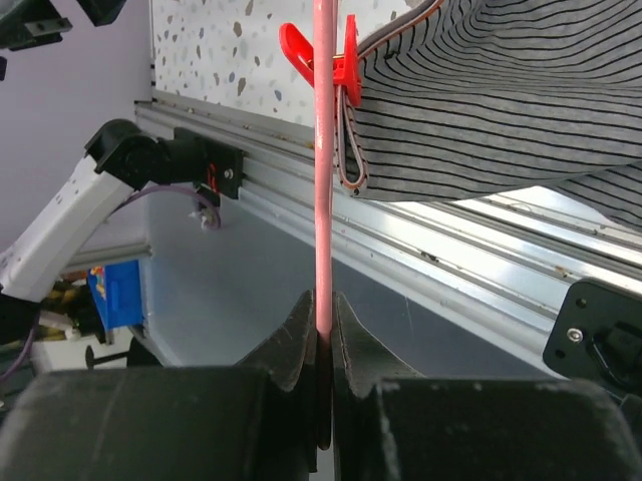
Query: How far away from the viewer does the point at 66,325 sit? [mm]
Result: 1342 millimetres
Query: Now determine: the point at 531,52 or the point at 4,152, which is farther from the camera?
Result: the point at 4,152
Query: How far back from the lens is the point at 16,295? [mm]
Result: 485 millimetres
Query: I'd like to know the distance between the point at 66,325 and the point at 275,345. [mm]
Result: 1557 millimetres
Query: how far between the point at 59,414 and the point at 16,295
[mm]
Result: 586 millimetres
